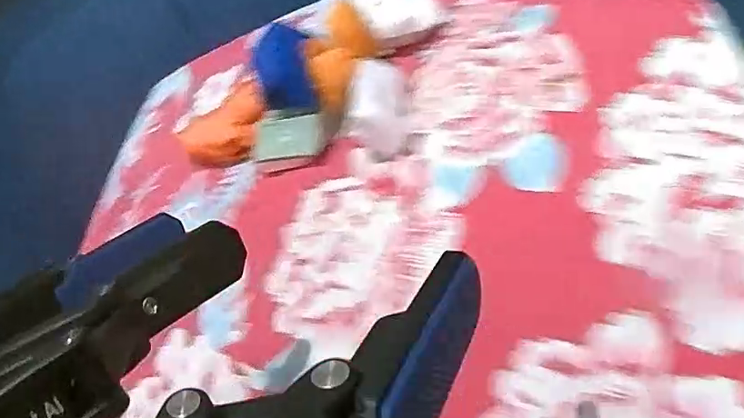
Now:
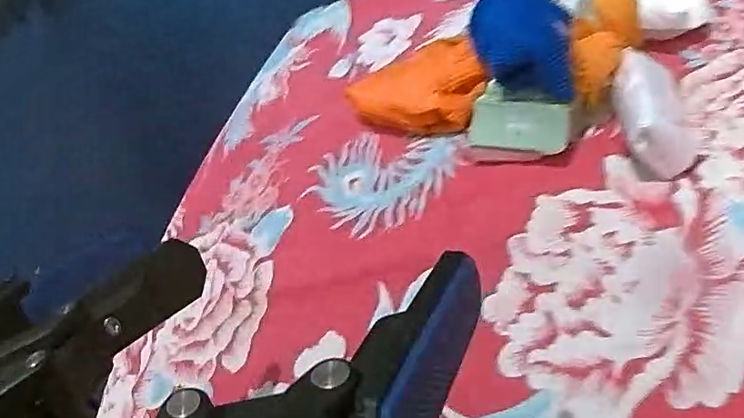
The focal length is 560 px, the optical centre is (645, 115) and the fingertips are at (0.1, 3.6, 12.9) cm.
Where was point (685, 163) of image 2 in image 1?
[397, 142]
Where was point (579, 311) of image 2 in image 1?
[326, 274]
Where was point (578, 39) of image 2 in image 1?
[311, 58]
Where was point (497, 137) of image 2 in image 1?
[274, 151]
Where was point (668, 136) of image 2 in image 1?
[379, 123]
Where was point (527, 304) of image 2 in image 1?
[293, 276]
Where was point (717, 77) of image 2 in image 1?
[440, 67]
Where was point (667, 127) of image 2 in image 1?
[380, 116]
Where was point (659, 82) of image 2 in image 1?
[384, 80]
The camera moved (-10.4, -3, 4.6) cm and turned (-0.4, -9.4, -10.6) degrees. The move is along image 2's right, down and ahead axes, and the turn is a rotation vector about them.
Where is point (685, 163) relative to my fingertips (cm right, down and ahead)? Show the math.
Match in image 1: (397, 142)
Lens distortion: too large to triangulate
Depth ~ 26.0 cm
Right of the camera = (x - centre x) * depth / focal length = (685 - 645) * 26.0 / 560 = 1.9 cm
Down from the camera = (y - centre y) * depth / focal length = (163 - 115) * 26.0 / 560 = 2.2 cm
From the fingertips = (right, down, depth) - fingertips = (1.9, 2.2, 26.0) - (0.1, 3.6, 12.9) = (1.8, -1.4, 13.1) cm
Between the fingers? no
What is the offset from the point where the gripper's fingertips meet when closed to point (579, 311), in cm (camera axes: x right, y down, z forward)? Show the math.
Match in image 1: (326, 274)
Lens distortion: too large to triangulate
Depth ~ 22.2 cm
Right of the camera ~ -2.7 cm
Down from the camera ~ 8.1 cm
From the fingertips = (right, down, depth) - fingertips = (-2.7, 8.1, 22.2) - (0.1, 3.6, 12.9) = (-2.8, 4.5, 9.3) cm
Between the fingers? no
